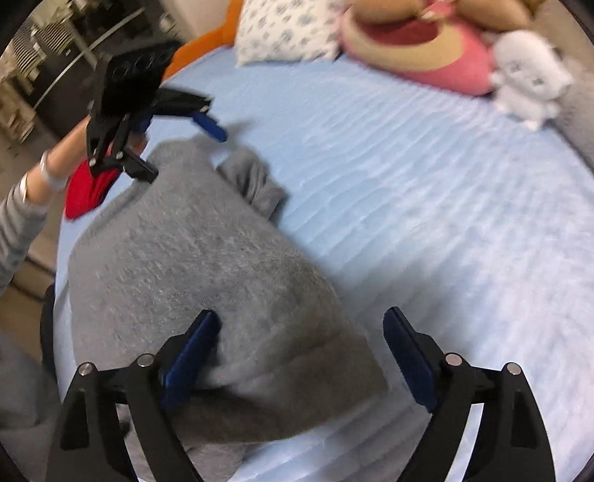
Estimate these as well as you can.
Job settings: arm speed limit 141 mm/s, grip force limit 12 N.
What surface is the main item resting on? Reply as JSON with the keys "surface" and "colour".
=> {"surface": "bed", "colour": "light blue"}
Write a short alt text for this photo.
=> Black grippers work around a piece of grey fabric on a light blue bed, with soft toys in the background.
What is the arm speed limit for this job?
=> 141 mm/s
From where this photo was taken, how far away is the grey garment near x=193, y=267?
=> 126 mm.
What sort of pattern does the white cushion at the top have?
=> Small scattered dark marks
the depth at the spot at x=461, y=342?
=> 127 mm.
